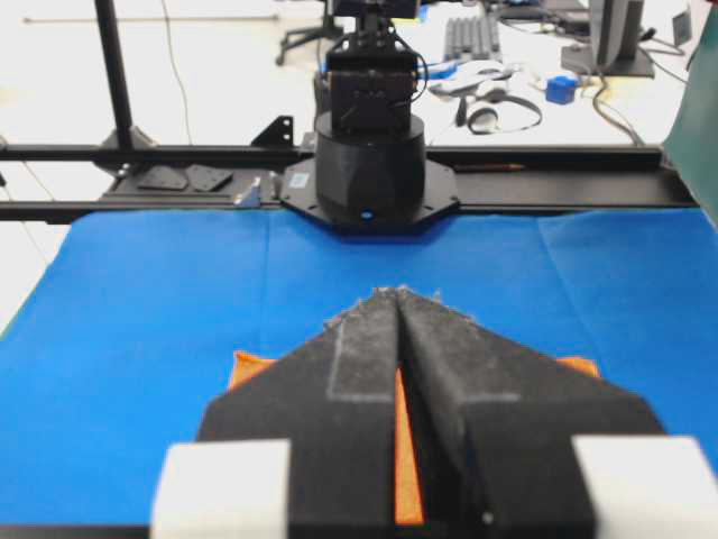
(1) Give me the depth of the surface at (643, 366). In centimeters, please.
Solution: 59.1
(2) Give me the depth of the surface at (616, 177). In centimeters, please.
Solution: 89.3
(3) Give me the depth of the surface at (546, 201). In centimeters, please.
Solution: 83.5
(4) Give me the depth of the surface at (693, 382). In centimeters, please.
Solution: 57.5
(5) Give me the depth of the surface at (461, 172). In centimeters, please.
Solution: 90.1
